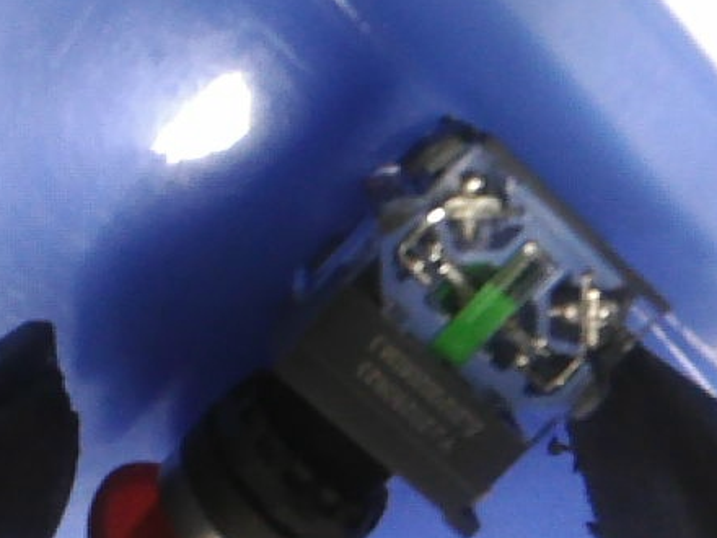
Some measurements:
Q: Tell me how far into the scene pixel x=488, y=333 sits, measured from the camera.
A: 10.1 cm
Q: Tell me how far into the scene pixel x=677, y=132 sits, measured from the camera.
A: 9.5 cm
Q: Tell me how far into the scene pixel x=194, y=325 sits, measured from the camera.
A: 13.0 cm
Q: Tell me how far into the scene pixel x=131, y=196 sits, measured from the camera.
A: 12.4 cm
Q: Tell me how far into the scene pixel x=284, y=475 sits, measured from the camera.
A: 10.6 cm
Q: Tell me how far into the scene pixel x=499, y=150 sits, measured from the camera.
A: 9.7 cm
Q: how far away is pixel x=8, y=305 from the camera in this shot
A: 12.9 cm
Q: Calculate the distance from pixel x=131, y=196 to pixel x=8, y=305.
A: 2.8 cm
